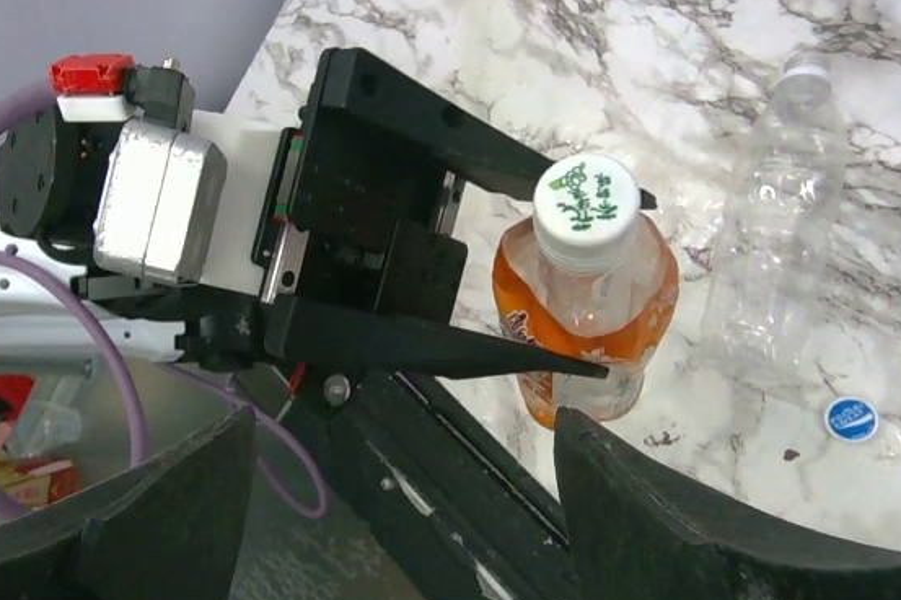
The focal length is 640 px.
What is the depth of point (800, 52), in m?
0.432
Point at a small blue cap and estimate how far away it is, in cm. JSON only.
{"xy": [851, 418], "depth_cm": 39.2}
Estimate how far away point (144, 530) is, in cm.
9.1
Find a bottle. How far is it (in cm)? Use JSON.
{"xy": [587, 271], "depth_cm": 18.8}
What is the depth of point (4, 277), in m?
0.326
